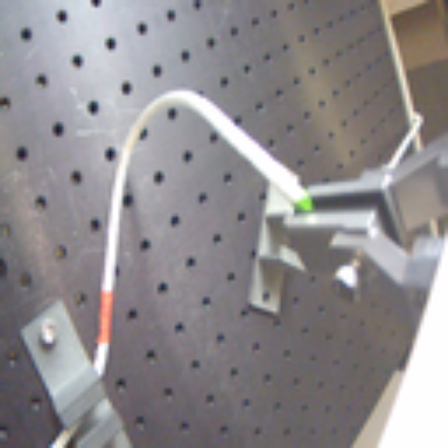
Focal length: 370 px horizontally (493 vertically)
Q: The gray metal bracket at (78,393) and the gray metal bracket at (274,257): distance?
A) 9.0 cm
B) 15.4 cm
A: B) 15.4 cm
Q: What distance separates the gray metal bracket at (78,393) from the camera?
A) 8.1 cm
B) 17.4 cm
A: B) 17.4 cm
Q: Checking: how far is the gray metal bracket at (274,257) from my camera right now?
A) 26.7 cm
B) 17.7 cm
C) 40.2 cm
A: A) 26.7 cm
